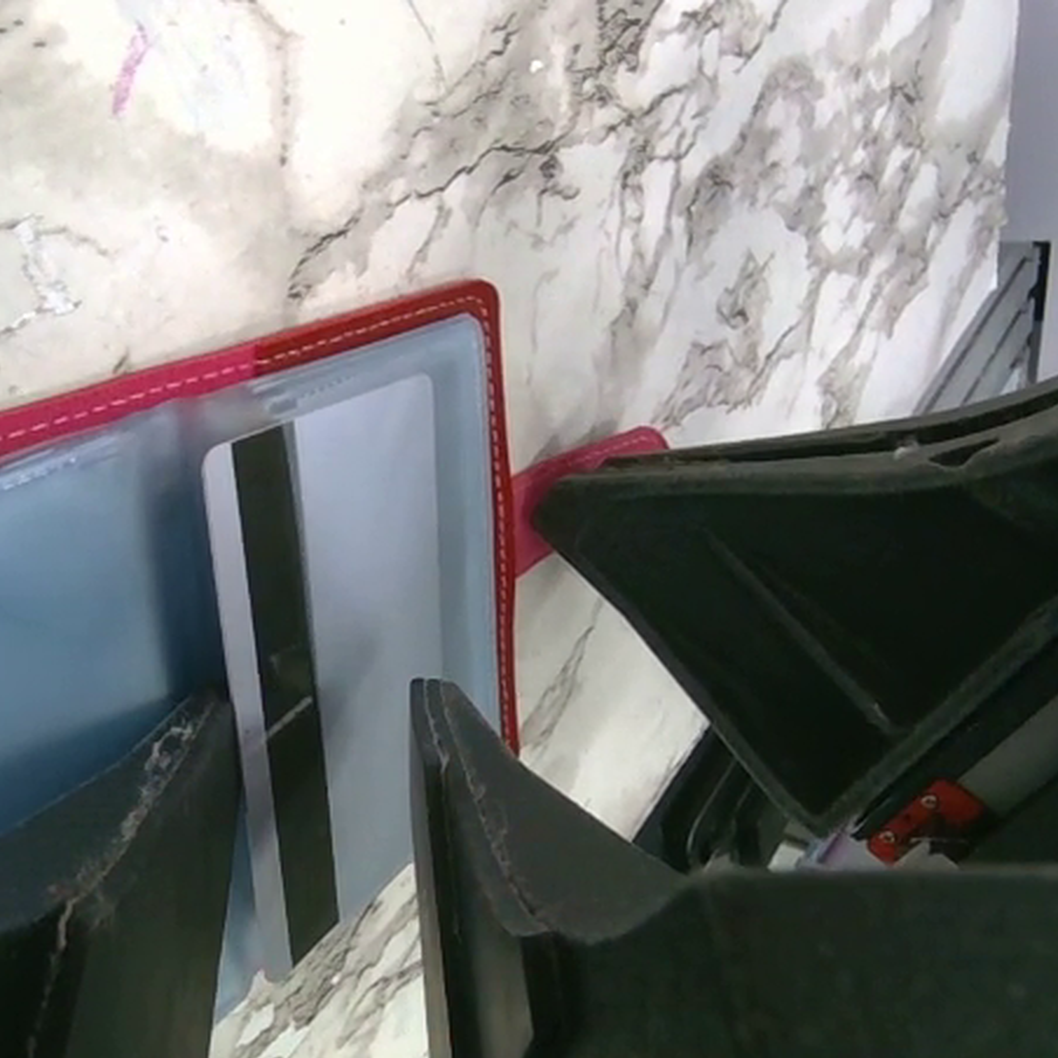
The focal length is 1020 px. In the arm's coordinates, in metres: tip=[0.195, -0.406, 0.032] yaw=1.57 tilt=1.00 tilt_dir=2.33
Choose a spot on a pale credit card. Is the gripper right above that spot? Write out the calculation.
Pale credit card: pixel (359, 539)
Going straight down, the gripper lands at: (301, 692)
Offset right in the picture ≈ 0.015 m
Offset up in the picture ≈ 0.021 m
Picture right, in the arm's axes = (cos(yaw), sin(yaw)) = (cos(1.57), sin(1.57)) = (0.001, 1.000)
Picture up, in the arm's axes = (-sin(yaw), cos(yaw)) = (-1.000, 0.001)
Move = offset right × picture right + offset up × picture up = 0.015 × (0.001, 1.000) + 0.021 × (-1.000, 0.001) = (-0.021, 0.015) m
New position = tip + move = (0.195, -0.406) + (-0.021, 0.015) = (0.174, -0.391) m
Distance to move = √((-0.021)² + 0.015²) = 0.026 m
Lined up (within 0.02 m)? 0.026 ≥ 0.02, so no
